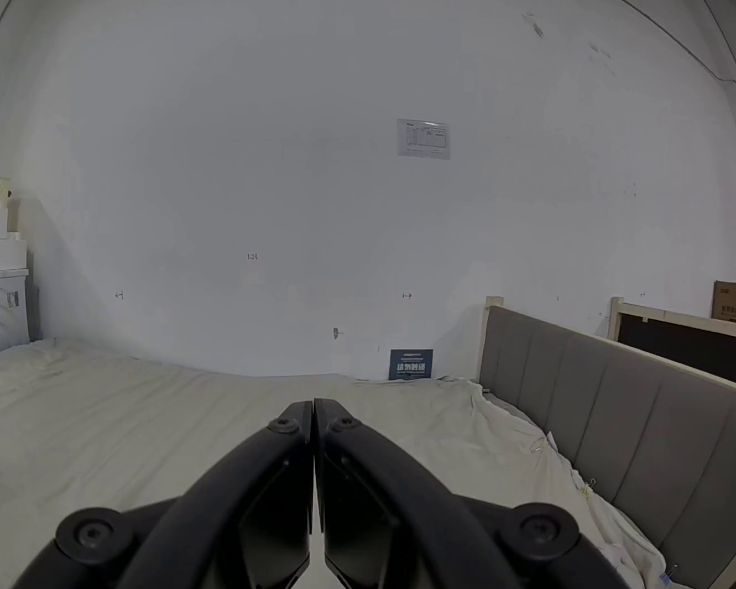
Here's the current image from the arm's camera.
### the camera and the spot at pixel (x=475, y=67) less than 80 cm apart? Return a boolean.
false

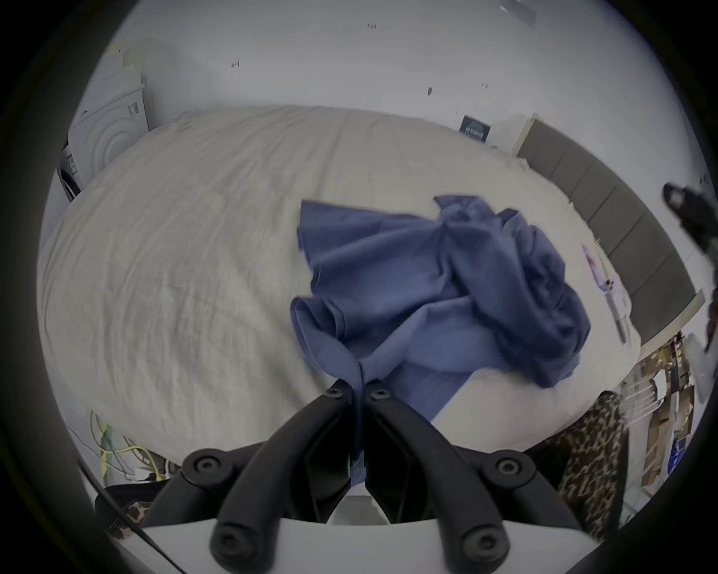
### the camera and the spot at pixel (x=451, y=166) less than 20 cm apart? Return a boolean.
false

